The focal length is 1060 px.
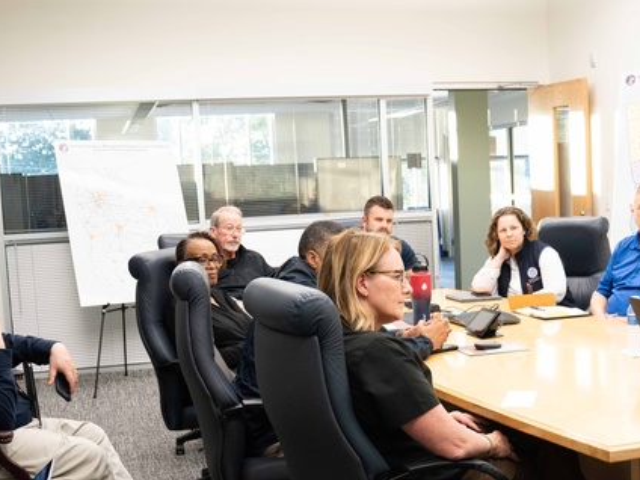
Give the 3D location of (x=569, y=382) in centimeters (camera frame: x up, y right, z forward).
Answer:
(-41, 72, 297)

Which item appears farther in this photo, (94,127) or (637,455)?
(94,127)

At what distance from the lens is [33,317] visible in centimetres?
766

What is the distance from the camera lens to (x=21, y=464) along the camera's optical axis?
3.12 meters

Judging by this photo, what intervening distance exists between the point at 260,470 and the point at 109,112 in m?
5.14

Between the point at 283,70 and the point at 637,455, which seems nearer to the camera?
the point at 637,455

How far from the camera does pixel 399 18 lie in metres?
8.25

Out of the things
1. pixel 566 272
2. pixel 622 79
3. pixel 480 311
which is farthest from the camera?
pixel 622 79

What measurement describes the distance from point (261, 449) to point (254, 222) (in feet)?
15.7

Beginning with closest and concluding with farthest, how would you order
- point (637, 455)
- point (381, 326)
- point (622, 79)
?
point (637, 455) < point (381, 326) < point (622, 79)

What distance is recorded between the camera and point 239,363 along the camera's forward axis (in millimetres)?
3698

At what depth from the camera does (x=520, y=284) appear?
5047 millimetres

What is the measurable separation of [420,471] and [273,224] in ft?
19.0

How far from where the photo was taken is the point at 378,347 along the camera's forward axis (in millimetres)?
2360

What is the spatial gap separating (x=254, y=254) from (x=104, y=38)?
3457mm

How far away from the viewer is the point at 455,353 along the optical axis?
3594 mm

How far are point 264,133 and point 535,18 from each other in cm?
243

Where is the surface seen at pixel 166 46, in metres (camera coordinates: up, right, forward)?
(1.39, -1.09, 7.91)

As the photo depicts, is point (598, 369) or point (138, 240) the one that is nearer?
point (598, 369)

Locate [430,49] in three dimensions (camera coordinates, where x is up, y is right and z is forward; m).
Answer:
(1.48, 0.87, 8.32)

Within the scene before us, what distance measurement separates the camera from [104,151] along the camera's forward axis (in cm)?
767

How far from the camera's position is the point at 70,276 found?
7.72 metres

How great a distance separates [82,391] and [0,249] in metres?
1.37
